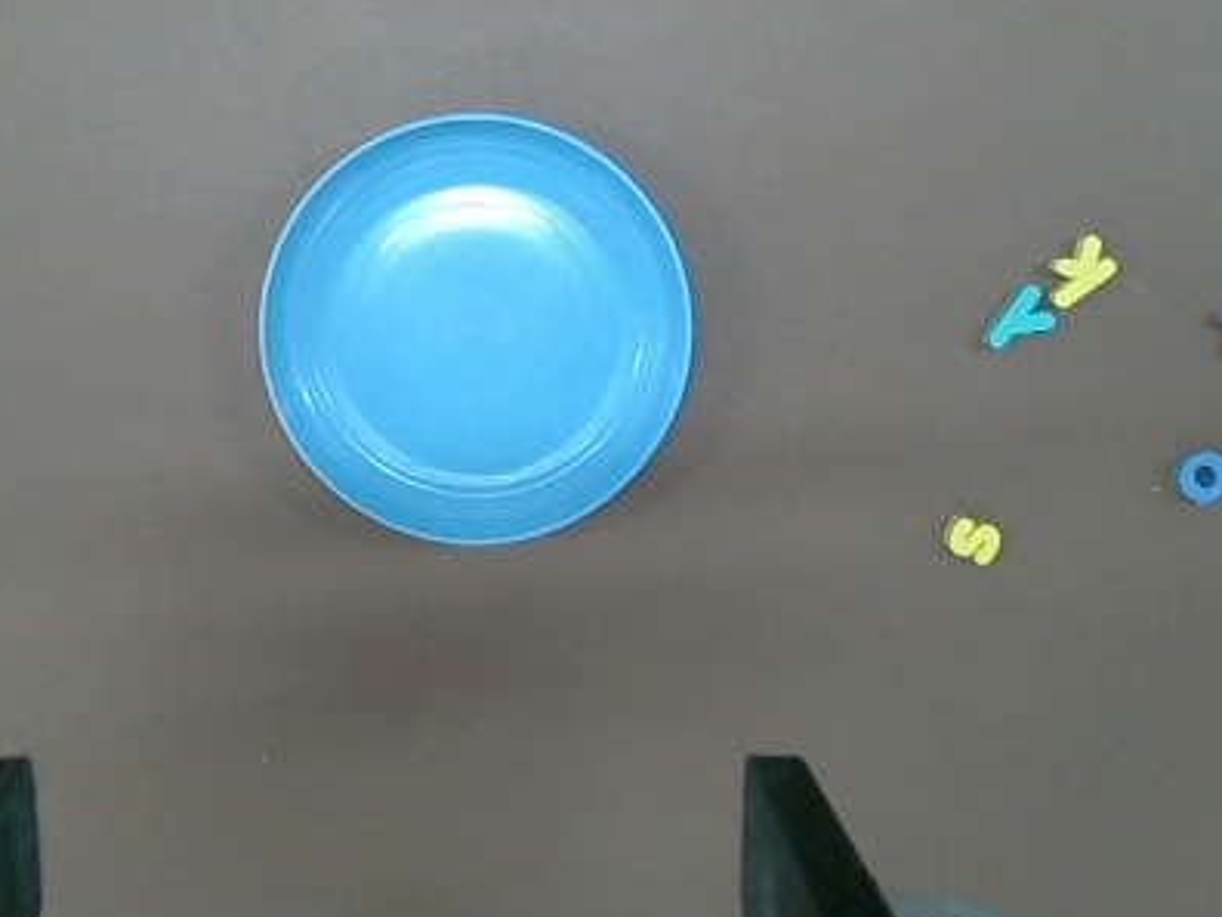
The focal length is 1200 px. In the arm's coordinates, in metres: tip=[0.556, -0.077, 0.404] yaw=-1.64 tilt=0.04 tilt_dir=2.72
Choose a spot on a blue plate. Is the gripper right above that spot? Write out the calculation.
Blue plate: at (476, 310)
Where the gripper would land: (460, 356)
Gap right in the picture ~ 0.008 m
Gap up in the picture ~ 0.023 m
Picture right, in the arm's axes = (cos(yaw), sin(yaw)) = (cos(-1.64), sin(-1.64)) = (-0.069, -0.998)
Picture up, in the arm's axes = (-sin(yaw), cos(yaw)) = (0.998, -0.069)
Move = gap right * picture right + gap up * picture up = 0.008 * (-0.069, -0.998) + 0.023 * (0.998, -0.069) = (0.022, -0.010) m
Target = tip + move = (0.556, -0.077) + (0.022, -0.010) = (0.578, -0.087) m
Distance to move = sqrt(0.022**2 + (-0.010)**2) = 0.024 m
Lined up (within 0.02 m)? 0.024 >= 0.02, so no
